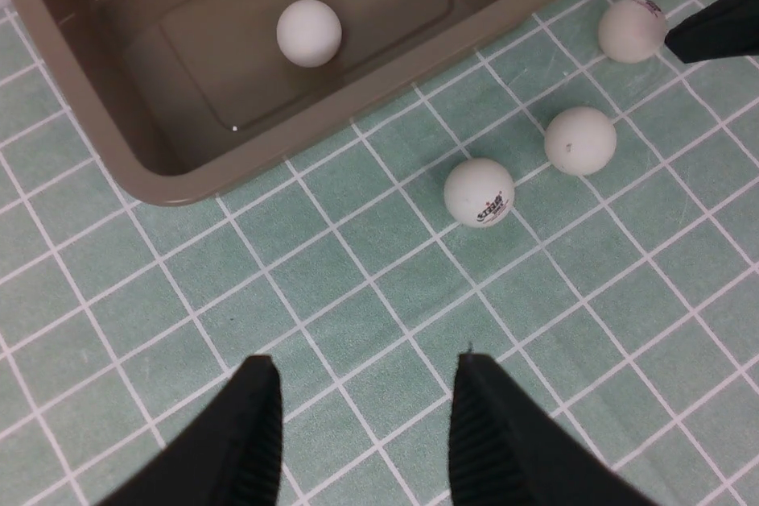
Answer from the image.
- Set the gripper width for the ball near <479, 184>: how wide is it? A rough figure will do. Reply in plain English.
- The real-world width of the ball near <479, 184> is close to 4 cm.
